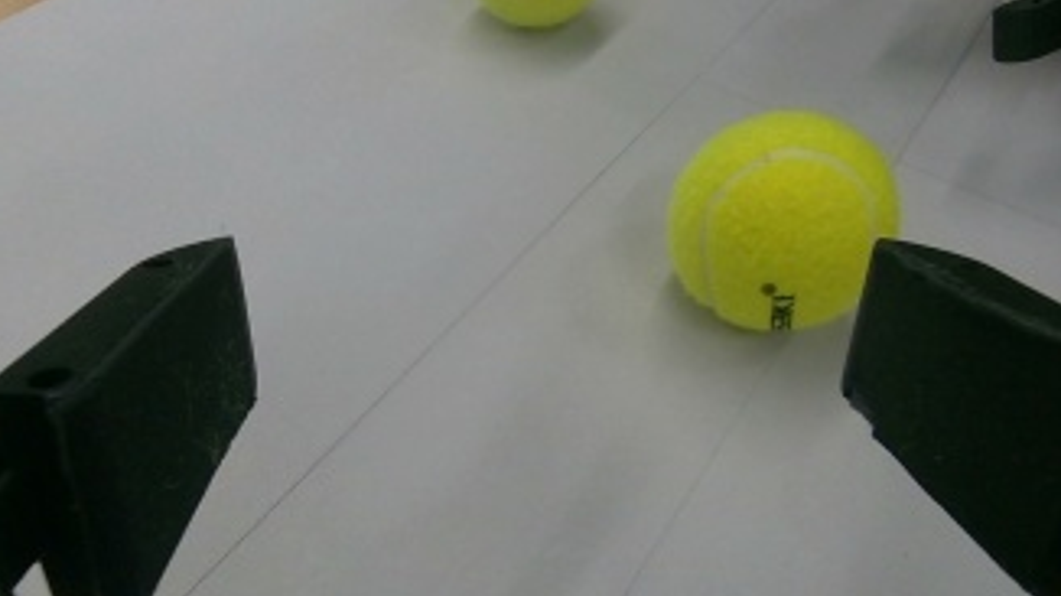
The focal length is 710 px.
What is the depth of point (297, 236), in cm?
25.7
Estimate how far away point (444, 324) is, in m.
0.234
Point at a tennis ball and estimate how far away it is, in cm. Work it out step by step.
Position in the image: (785, 193)
Edges: (668, 221), (896, 221)
Size in the image = 896 - 668 = 228 px
Real size ≈ 6.3 cm
Distance = focal length · real size / size in the image = 710 · 6.3 / 228 = 19.6 cm
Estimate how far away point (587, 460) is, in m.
0.205
